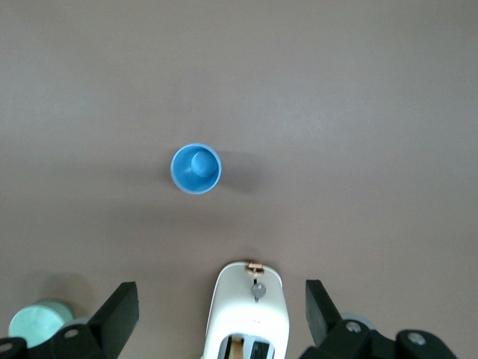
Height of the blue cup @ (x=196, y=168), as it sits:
2.7 inches
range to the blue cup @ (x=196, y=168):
22.9 inches
